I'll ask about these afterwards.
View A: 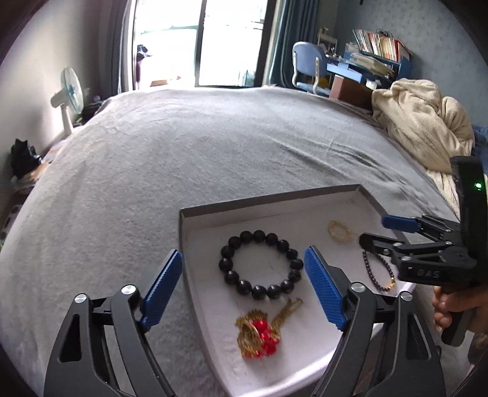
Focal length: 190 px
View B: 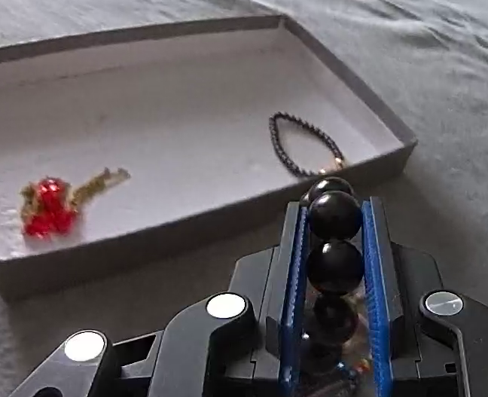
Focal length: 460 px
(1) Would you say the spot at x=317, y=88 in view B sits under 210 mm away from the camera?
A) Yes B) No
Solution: B)
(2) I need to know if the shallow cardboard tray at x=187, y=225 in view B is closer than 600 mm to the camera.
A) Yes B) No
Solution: A)
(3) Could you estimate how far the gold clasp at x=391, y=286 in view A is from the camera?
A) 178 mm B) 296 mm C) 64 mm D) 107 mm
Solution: A)
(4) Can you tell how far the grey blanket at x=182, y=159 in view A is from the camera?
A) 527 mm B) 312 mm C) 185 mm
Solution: B)
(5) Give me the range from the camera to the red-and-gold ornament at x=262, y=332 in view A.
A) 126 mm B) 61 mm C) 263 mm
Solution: A)
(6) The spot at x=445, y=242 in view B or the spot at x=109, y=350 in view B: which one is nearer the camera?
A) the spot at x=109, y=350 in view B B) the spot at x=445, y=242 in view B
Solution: A)
